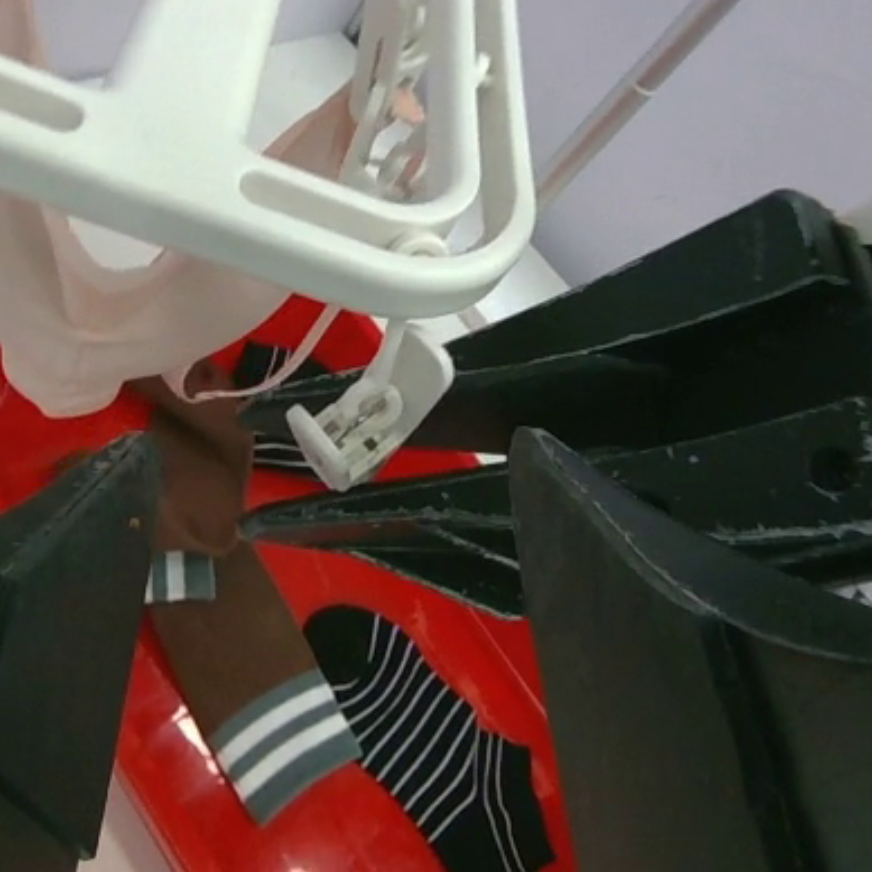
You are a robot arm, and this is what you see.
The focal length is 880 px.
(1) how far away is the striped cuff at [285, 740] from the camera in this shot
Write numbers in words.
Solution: Four hundred eighty-one millimetres.
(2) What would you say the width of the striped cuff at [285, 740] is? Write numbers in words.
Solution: Seventy-one millimetres.
